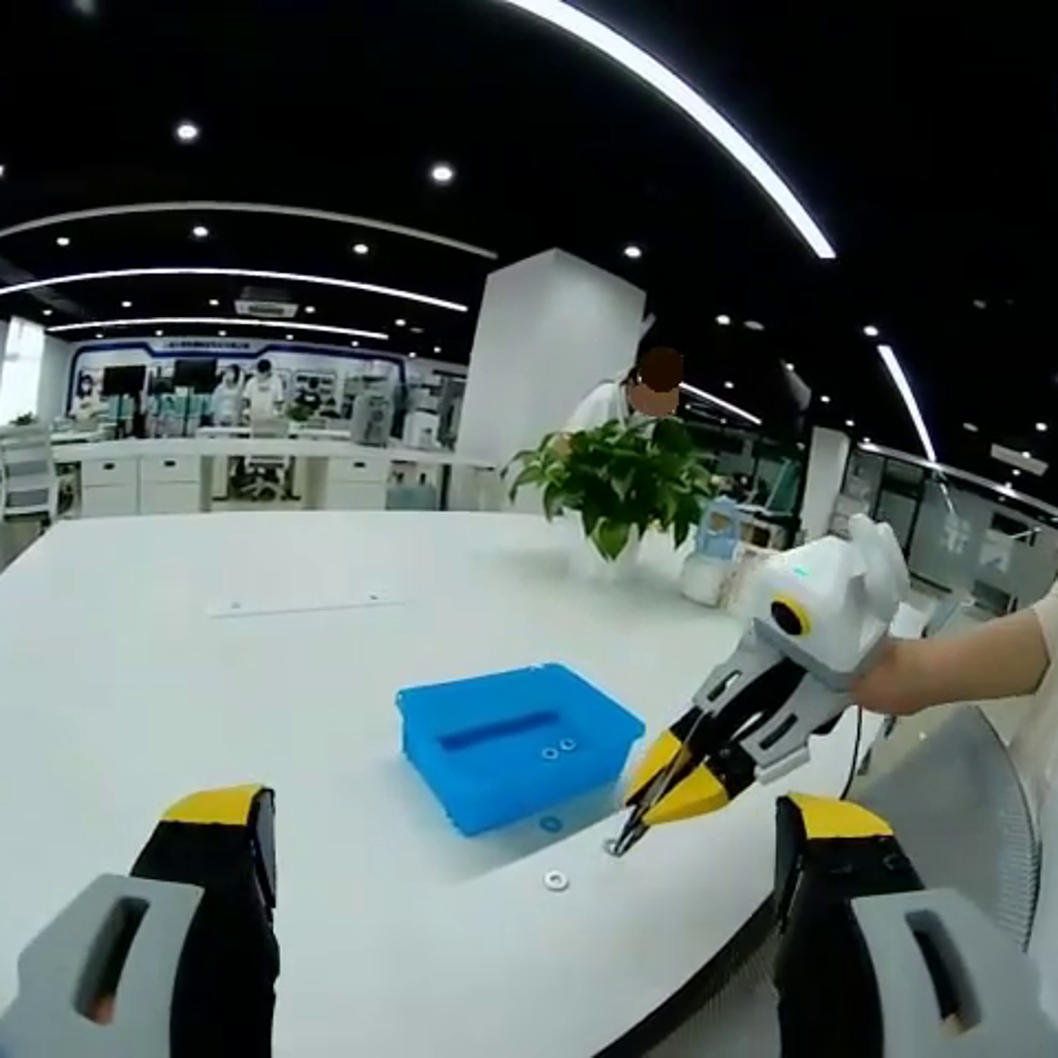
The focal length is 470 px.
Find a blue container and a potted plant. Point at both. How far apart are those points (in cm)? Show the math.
Blue container: at (512, 743), depth ≈ 38.1 cm
Potted plant: at (633, 479), depth ≈ 77.3 cm
Gap in the image plane ≈ 36.0 cm
Depth gap = 77.3 − 38.1 = 39.2 cm
Straight-line distance = √(gap in the image plane² + depth gap²) = √(36.0² + 39.2²) = 53.2 cm
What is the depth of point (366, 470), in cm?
261.7
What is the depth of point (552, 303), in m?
2.819
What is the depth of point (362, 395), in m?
3.080
